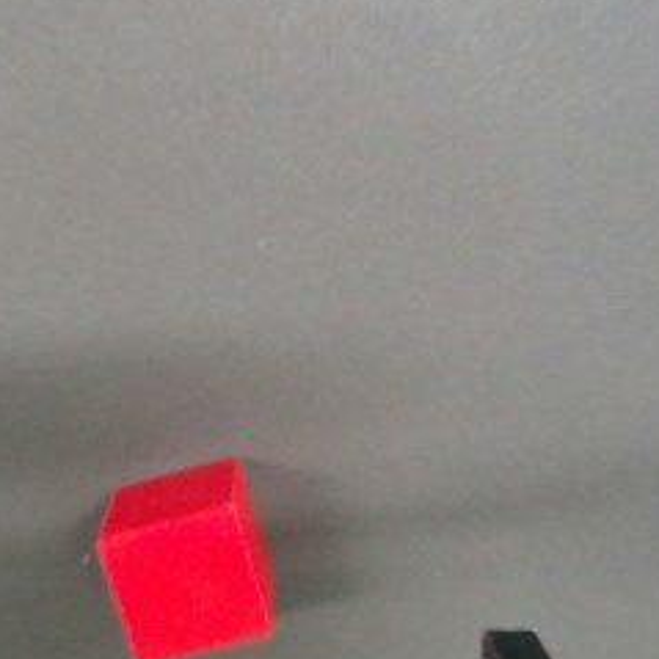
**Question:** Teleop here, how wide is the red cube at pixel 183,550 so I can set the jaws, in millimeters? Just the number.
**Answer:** 37

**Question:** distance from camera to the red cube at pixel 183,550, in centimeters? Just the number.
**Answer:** 25

